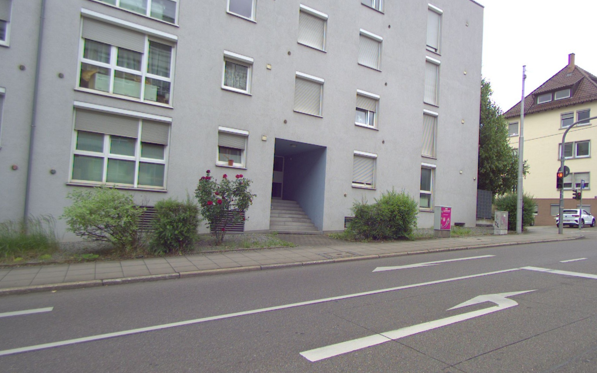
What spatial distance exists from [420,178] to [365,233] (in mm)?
6723

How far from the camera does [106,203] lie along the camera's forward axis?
867 cm

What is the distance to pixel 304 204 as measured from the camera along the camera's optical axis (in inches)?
635

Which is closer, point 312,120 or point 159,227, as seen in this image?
point 159,227

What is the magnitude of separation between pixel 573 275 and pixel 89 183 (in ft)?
41.6

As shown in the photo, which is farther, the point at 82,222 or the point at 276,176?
the point at 276,176

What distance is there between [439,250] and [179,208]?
8.10 m

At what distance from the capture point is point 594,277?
263 inches

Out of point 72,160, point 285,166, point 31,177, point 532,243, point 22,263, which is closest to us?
point 22,263

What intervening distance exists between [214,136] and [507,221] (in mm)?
16085

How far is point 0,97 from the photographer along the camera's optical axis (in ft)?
32.2

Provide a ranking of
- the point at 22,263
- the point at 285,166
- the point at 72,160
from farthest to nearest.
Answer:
the point at 285,166
the point at 72,160
the point at 22,263

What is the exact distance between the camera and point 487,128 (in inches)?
835

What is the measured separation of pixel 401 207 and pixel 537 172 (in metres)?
30.2

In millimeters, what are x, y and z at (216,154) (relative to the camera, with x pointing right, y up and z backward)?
(-3026, 1131, -12855)

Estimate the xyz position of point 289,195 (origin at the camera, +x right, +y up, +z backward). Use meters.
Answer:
(-0.46, -0.43, -17.55)

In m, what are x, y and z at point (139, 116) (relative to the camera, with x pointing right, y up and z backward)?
(-5.24, 2.21, -11.55)

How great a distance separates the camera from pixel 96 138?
1100 cm

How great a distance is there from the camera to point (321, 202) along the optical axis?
48.9 feet

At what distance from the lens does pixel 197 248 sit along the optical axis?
32.0 feet

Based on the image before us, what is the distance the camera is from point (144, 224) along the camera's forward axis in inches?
369

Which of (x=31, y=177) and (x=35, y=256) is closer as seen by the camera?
(x=35, y=256)

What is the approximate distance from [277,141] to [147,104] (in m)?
5.38
